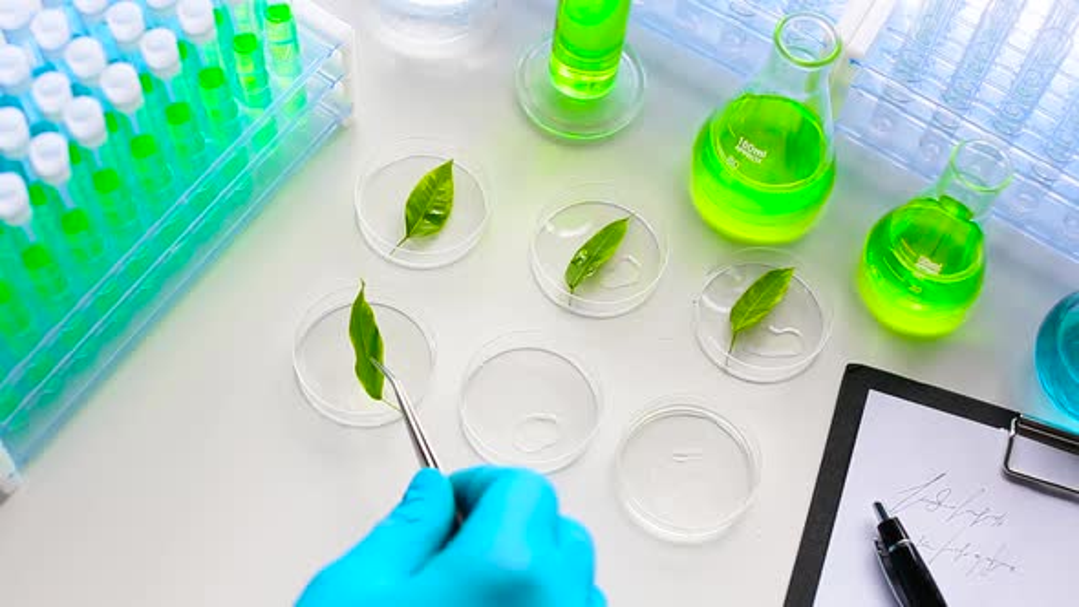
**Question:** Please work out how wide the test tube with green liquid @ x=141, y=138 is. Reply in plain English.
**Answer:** The test tube with green liquid @ x=141, y=138 measures 1.7cm across.

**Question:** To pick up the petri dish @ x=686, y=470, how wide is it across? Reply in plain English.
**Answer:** The true width of the petri dish @ x=686, y=470 is 7.9cm.

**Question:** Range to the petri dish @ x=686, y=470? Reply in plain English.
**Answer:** Along the camera's viewing axis, the petri dish @ x=686, y=470 is 101.5cm out.

